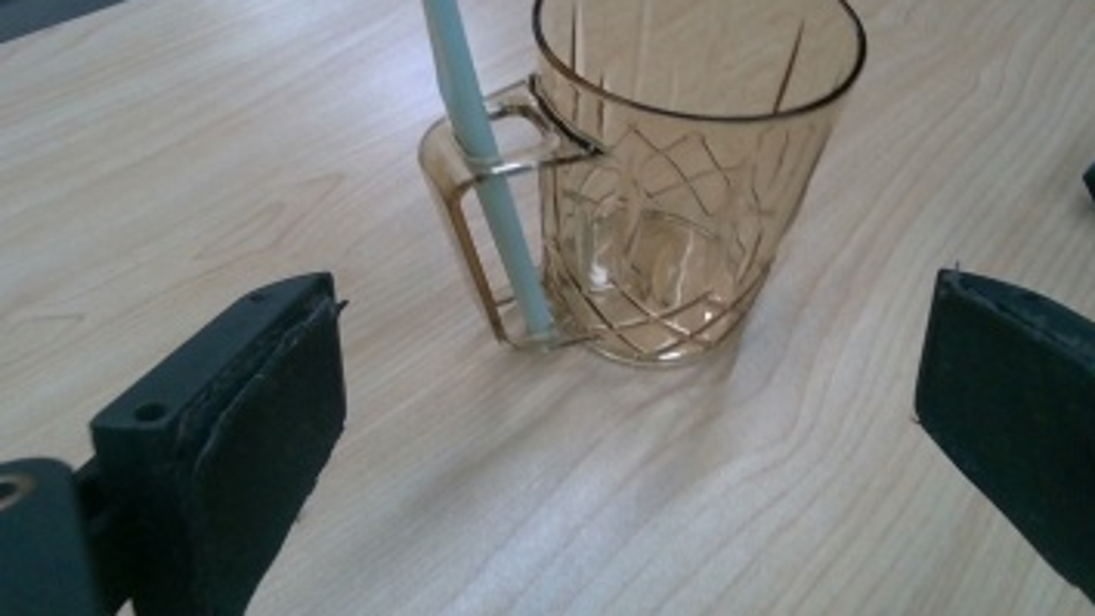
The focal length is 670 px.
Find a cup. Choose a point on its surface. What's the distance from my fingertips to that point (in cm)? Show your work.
Where the fingertips would meet: at (614, 307), depth ≈ 11.4 cm
Cup: at (682, 94), depth ≈ 20.9 cm
Ahead = object depth - fingertip depth = 20.9 - 11.4 = 9.5 cm
Right of the fingertips ≈ 2.9 cm
Down from the fingertips ≈ -6.0 cm
Straight-line distance = √(ahead² + right² + down²) = √(9.5² + 2.9² + (-6.0)²) = 11.6 cm
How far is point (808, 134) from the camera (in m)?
0.142
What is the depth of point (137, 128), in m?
0.279
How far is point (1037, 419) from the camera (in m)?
0.075
